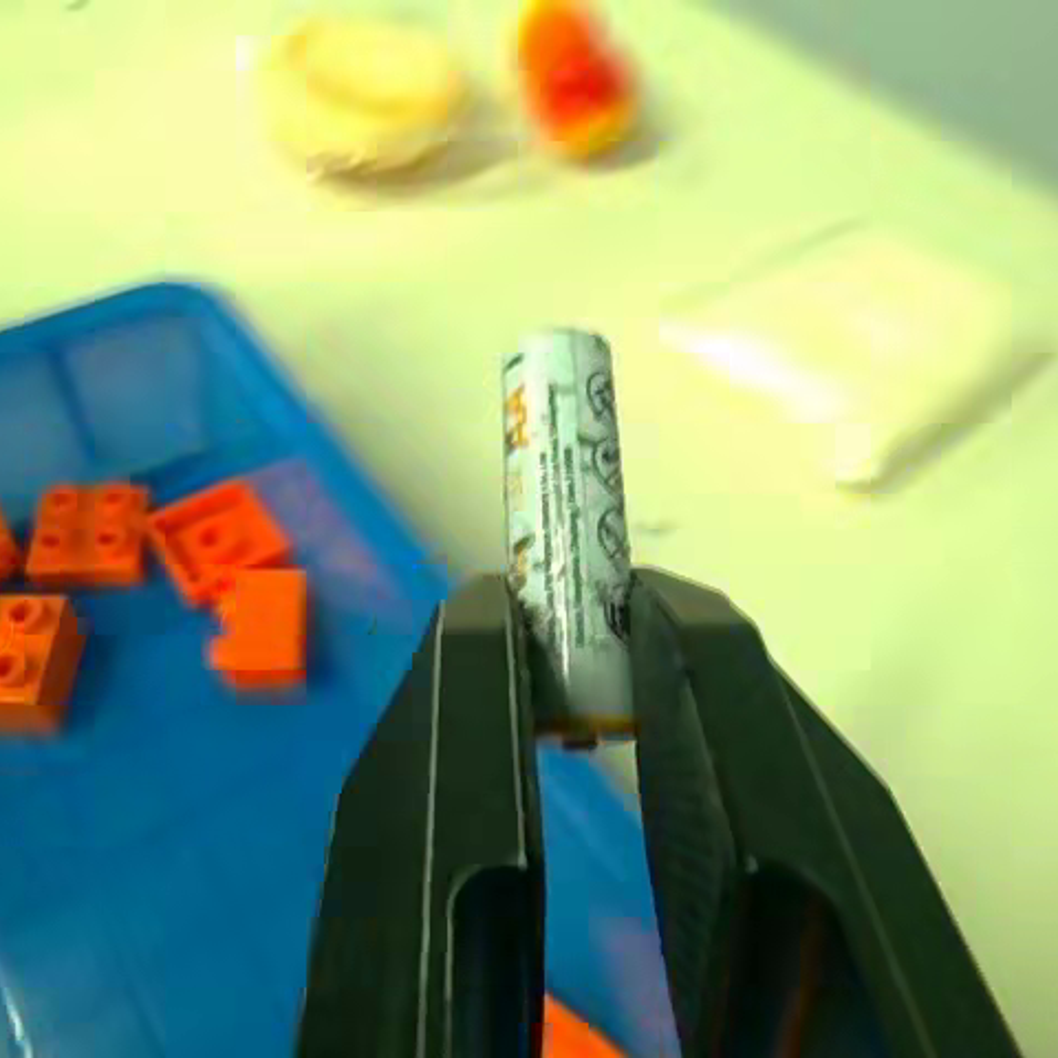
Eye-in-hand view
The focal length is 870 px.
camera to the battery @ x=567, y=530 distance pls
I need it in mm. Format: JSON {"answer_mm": 99}
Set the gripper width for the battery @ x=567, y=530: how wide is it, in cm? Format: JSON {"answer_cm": 1.4}
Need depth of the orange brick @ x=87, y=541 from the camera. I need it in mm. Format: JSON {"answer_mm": 249}
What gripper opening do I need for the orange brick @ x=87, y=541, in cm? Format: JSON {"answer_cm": 3.0}
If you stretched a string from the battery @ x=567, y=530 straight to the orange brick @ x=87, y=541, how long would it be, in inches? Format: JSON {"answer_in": 7.5}
